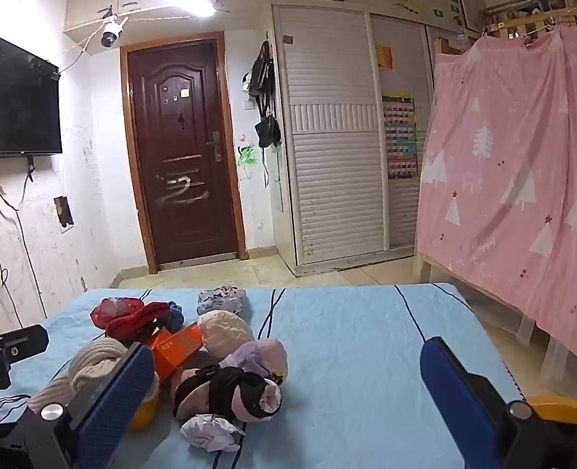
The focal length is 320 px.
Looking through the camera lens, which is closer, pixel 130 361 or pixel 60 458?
pixel 60 458

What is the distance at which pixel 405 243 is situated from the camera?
101.69 inches

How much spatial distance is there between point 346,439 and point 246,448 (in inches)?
2.78

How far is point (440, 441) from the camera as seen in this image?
0.558ft

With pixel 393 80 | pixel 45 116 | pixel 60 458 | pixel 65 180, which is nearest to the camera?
pixel 60 458

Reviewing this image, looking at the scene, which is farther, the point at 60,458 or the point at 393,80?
the point at 393,80

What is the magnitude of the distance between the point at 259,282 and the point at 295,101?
131.9 cm

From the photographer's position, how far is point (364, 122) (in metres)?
2.221

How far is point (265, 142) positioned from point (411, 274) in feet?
4.649

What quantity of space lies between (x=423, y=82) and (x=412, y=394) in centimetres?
272.2

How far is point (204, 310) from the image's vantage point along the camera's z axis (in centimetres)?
36.1

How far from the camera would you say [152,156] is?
2.507m

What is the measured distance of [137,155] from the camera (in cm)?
244.9

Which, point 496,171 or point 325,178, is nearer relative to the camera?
point 496,171

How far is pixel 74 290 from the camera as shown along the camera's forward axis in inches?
64.40

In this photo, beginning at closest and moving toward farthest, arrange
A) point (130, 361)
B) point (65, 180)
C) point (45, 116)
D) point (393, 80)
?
1. point (130, 361)
2. point (45, 116)
3. point (65, 180)
4. point (393, 80)

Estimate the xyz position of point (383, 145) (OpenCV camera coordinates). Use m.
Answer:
(0.721, -0.679, 2.301)

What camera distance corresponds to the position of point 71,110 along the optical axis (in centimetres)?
176.0

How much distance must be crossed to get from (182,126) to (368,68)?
1.573m

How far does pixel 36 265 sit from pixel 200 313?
1.440 metres

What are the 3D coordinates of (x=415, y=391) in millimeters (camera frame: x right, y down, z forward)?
(106, 129, 228)

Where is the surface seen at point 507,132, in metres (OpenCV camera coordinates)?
(1.058, -0.512, 1.230)

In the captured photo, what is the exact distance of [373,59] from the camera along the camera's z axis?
2.118 meters
